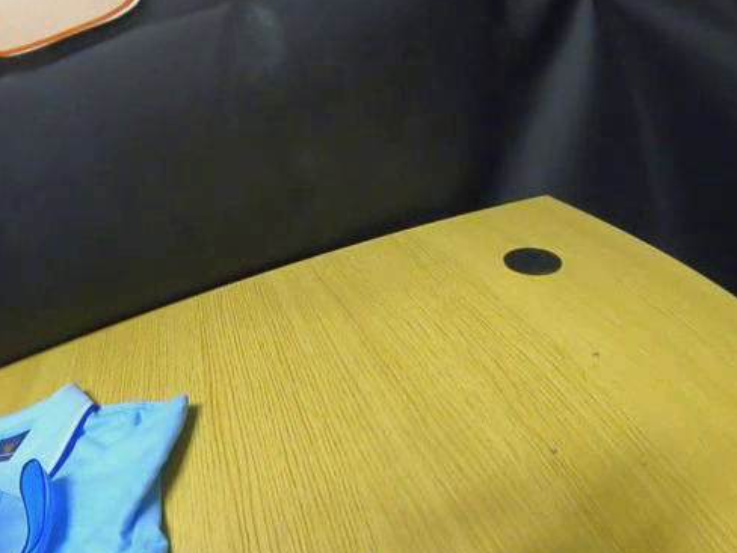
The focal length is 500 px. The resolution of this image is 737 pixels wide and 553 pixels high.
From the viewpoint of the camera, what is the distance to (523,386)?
29.4 cm

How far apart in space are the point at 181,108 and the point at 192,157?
0.06 meters

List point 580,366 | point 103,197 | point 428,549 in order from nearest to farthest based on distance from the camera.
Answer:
point 428,549
point 580,366
point 103,197

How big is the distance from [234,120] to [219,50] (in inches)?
3.12

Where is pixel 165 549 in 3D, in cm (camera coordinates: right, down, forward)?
(-10.1, 16.0, 19.7)

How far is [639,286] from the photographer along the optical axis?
0.38m

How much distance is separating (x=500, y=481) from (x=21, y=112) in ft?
1.55

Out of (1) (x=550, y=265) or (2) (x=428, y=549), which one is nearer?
(2) (x=428, y=549)

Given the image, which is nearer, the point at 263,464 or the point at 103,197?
the point at 263,464

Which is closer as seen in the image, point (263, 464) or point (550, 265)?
point (263, 464)

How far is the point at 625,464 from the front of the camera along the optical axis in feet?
0.74

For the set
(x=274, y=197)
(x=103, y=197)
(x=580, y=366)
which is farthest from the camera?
(x=274, y=197)

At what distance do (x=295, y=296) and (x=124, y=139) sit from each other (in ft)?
0.74

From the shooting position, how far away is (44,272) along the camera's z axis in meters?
0.39

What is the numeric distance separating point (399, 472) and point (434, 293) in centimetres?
19.6

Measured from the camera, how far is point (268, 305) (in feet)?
1.39

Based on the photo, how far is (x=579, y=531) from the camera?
0.19 meters

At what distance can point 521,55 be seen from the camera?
531mm

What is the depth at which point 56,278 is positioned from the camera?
399 millimetres

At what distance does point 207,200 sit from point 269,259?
9.8 cm

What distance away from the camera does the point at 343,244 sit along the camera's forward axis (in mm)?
528

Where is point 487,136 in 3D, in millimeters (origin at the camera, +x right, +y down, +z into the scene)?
(150, -195, 556)

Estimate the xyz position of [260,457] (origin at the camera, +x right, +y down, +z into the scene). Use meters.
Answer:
(-0.062, 0.121, 0.262)
